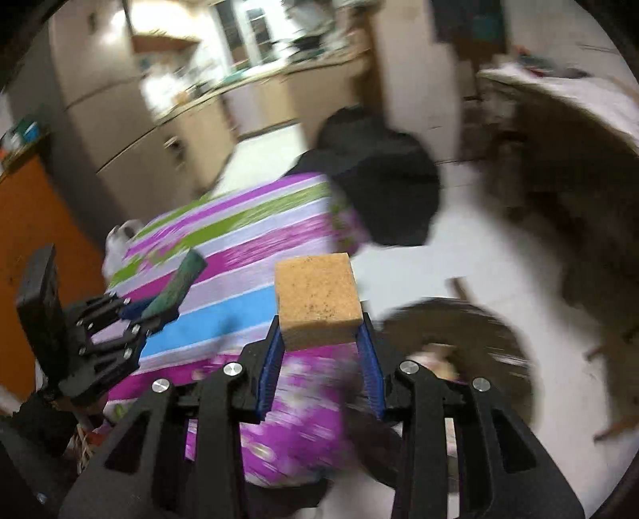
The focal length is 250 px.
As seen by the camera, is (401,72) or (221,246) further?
(401,72)

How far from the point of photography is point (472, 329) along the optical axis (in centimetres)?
28.0

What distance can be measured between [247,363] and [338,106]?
1745 mm

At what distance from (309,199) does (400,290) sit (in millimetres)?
563

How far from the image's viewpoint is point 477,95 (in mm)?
1065

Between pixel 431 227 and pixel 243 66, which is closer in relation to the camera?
pixel 431 227

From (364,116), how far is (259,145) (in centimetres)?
166.0

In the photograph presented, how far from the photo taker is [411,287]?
0.889 m

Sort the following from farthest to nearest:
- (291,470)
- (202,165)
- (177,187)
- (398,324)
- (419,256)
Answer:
(202,165) → (177,187) → (419,256) → (398,324) → (291,470)

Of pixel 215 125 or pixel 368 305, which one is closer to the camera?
pixel 368 305

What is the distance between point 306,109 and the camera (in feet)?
4.686

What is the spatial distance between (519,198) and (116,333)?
6.064 ft

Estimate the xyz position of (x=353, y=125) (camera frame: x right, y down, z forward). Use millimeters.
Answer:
(181, -795, 1253)

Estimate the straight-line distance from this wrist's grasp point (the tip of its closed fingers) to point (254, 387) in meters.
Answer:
0.061

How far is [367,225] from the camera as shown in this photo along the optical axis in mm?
1099

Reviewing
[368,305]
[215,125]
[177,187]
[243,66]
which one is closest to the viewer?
[368,305]

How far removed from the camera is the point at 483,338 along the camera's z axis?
268mm

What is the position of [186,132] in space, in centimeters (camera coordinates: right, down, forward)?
(-101.6, -98.0, 144.9)

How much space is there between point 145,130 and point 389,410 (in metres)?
1.448

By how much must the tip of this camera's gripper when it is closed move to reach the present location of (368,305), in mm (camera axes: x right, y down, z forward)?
(169, 117, 746)

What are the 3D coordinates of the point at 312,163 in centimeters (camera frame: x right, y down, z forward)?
(-4.9, -54.0, 126.1)

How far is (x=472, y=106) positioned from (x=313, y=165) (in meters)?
1.141

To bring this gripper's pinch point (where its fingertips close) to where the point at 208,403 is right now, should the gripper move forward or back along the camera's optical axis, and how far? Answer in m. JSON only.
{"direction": "back", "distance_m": 0.069}

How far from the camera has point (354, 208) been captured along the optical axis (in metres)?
1.097

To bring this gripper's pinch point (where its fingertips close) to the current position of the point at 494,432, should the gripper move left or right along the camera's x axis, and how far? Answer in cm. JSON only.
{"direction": "right", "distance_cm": 4.8}

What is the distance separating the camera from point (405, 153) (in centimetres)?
109.0

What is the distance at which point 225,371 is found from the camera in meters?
0.075
